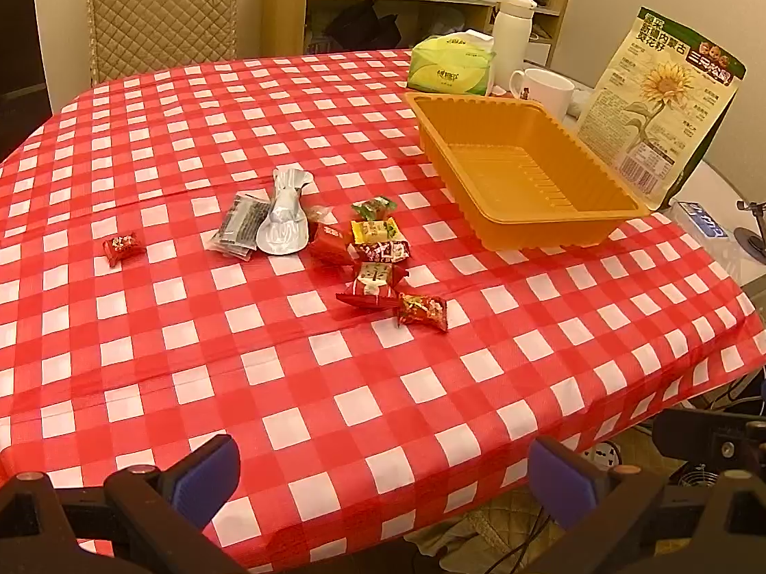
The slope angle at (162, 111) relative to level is 0°.
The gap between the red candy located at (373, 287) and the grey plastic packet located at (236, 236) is 4 inches.
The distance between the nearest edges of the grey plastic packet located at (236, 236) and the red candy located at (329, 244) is 2 inches.
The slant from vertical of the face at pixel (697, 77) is 19°.
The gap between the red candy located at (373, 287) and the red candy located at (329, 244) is 1 inch.
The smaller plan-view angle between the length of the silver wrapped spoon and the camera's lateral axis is 85°.
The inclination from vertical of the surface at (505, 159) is 88°.
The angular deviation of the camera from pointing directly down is 47°.
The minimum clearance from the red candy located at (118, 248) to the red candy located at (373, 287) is 8 inches.
